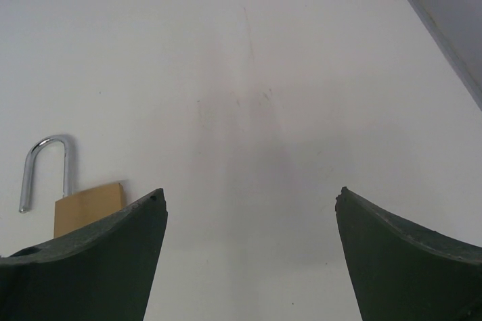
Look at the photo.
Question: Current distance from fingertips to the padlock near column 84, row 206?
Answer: 18.0 centimetres

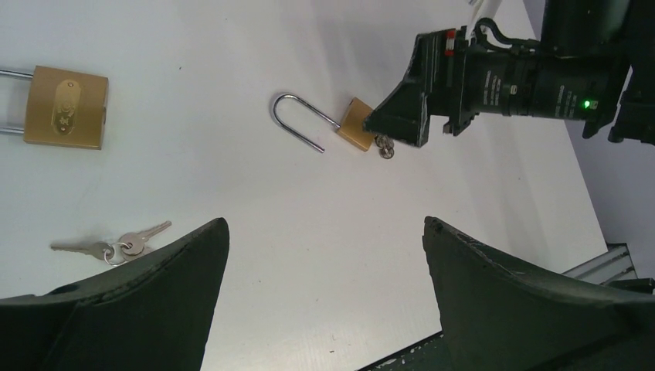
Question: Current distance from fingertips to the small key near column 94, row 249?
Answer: 22.8 centimetres

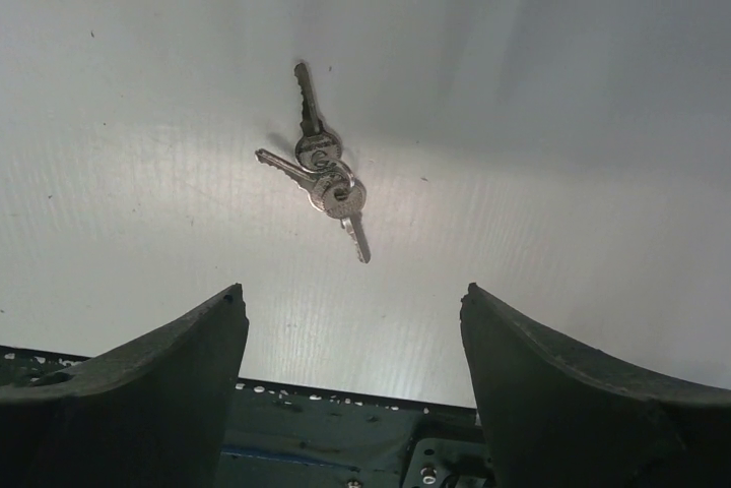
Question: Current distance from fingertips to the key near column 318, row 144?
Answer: 6.9 centimetres

